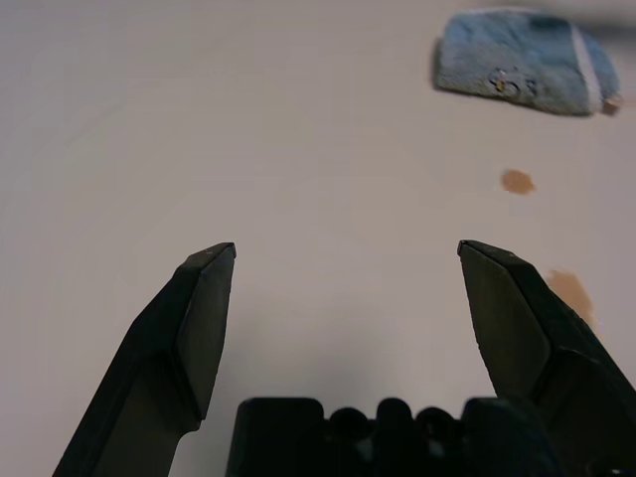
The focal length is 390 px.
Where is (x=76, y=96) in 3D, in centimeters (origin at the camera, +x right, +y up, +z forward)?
(-21.9, 13.1, 35.3)

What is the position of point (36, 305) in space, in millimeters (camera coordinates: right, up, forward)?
(-167, -38, 230)

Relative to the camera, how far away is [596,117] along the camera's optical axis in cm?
35.4

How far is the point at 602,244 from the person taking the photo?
10.62 inches

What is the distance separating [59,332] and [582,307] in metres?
0.312

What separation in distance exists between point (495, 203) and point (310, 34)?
28.5cm

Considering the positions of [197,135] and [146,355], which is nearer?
[146,355]

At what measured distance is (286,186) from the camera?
0.296 m

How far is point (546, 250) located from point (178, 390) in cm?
26.2

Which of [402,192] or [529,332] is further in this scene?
[402,192]

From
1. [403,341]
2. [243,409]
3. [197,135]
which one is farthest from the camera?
[197,135]

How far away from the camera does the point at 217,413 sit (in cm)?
19.9

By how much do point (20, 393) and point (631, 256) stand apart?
37.7 centimetres

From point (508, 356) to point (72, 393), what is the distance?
0.691 ft

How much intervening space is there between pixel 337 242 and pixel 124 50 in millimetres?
321

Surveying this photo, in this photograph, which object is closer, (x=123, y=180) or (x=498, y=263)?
(x=498, y=263)

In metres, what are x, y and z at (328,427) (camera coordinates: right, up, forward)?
(0.002, -0.028, 0.058)

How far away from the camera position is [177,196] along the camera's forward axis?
286mm

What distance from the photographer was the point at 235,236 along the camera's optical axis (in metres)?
0.267

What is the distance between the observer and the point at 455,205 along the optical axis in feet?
0.950

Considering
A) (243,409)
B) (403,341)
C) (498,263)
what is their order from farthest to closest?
(403,341), (498,263), (243,409)

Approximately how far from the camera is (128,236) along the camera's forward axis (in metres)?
0.263

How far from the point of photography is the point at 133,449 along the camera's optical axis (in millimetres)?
68
